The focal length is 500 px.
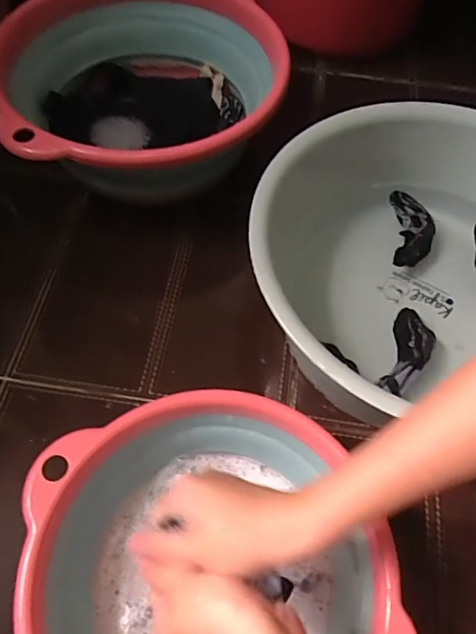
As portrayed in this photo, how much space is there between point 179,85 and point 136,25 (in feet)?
0.343

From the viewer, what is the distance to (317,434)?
42.1 cm

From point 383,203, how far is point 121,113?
0.378m

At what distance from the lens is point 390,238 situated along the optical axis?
0.620m

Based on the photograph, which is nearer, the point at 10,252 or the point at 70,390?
the point at 70,390

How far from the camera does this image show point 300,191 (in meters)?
0.614

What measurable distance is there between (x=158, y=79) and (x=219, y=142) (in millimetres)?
267

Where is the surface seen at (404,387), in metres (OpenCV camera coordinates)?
(0.165, 0.070, 0.492)

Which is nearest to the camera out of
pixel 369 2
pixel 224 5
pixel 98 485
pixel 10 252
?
pixel 98 485

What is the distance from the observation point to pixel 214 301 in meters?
0.825

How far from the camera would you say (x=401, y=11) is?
0.916m

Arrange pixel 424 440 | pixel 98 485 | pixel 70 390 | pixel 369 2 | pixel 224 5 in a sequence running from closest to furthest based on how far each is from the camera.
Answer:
1. pixel 424 440
2. pixel 98 485
3. pixel 70 390
4. pixel 224 5
5. pixel 369 2

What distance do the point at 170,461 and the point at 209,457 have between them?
3.7 cm

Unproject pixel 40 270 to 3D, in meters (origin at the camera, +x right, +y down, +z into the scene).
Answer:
(-0.307, -0.073, 0.781)

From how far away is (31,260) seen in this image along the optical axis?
0.780 metres

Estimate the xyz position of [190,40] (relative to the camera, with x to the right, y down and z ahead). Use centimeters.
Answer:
(-6.9, -40.2, 73.0)

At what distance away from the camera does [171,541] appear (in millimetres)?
308

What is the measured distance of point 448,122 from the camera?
1.847ft

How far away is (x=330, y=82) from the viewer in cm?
81.1

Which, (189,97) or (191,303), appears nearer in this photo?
(189,97)

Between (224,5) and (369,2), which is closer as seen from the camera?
(224,5)

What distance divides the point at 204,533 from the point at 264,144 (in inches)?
26.21

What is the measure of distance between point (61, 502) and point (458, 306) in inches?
18.15
